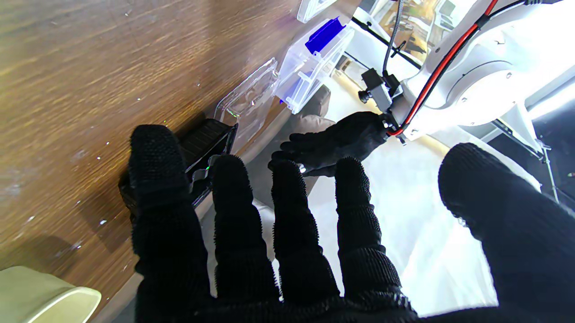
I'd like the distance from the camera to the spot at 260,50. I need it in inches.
That's 13.5 in.
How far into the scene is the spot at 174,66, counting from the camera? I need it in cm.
Depth: 19.7 cm.
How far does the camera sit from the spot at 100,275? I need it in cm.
Its depth is about 32.0 cm.
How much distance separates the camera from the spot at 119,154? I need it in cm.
20.3 cm.
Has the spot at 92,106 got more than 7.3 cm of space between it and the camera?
yes
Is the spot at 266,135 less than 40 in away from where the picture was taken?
yes
